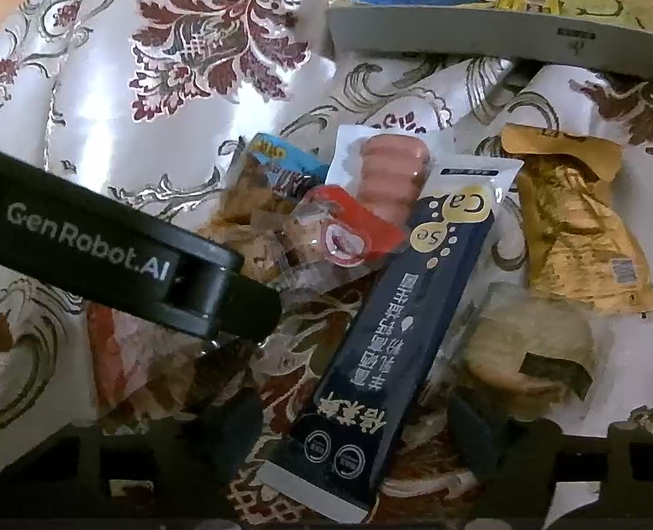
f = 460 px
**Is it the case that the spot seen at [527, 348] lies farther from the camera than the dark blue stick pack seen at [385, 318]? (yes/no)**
no

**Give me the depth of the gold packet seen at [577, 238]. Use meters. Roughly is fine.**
0.19 m

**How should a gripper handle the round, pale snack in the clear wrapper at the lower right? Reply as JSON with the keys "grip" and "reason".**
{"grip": "Hold it gently by the edges with light force", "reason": "The snack inside the thin wrapper could be crushed or broken by a hard squeeze"}

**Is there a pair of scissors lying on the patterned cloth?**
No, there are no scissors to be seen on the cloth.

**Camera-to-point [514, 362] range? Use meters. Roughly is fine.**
0.15 m

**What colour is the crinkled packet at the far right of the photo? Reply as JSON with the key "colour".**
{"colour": "gold"}

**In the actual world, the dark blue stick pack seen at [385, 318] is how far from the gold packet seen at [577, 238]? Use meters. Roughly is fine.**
0.10 m

